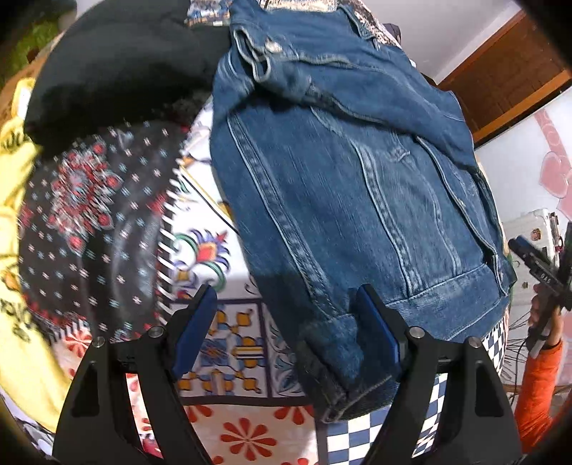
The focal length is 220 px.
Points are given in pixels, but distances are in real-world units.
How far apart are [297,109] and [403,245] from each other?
13.3cm

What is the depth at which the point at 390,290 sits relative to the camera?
0.393ft

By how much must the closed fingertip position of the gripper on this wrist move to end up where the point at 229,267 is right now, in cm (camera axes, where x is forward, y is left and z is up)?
(0.7, 3.6, 1.1)

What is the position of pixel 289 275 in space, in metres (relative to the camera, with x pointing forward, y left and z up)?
(0.119, -0.002, -0.025)

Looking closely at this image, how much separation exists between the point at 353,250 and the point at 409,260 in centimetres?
4.3

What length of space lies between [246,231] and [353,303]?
0.072 m

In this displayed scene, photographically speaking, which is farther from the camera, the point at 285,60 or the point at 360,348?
the point at 285,60

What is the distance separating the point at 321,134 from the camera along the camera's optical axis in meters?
0.158

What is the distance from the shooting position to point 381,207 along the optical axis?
0.135 meters

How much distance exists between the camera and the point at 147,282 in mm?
146

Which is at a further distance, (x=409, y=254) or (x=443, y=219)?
(x=443, y=219)

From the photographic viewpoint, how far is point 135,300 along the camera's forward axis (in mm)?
137

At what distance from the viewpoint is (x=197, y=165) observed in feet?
0.504

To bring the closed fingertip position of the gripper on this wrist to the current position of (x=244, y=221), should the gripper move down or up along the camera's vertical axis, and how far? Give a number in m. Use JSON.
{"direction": "up", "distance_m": 0.040}

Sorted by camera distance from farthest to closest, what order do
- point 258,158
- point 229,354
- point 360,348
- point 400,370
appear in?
point 258,158, point 229,354, point 360,348, point 400,370

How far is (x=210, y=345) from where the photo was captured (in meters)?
0.119

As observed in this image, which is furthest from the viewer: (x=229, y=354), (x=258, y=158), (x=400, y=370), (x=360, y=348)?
(x=258, y=158)

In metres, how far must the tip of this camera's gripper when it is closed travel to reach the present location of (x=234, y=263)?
0.037

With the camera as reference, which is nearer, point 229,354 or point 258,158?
point 229,354

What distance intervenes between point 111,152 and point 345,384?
0.249 meters

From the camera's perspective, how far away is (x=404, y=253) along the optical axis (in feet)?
0.426

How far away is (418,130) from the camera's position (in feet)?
0.706

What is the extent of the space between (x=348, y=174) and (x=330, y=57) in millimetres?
142

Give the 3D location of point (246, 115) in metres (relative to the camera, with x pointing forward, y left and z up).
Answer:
(0.148, 0.030, 0.087)

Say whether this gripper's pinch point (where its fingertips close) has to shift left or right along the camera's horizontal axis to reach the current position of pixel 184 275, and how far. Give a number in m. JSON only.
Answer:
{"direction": "left", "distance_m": 0.065}

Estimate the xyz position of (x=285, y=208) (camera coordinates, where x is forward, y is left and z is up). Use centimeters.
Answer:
(13.1, 0.0, 1.3)

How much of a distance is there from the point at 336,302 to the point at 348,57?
0.812ft
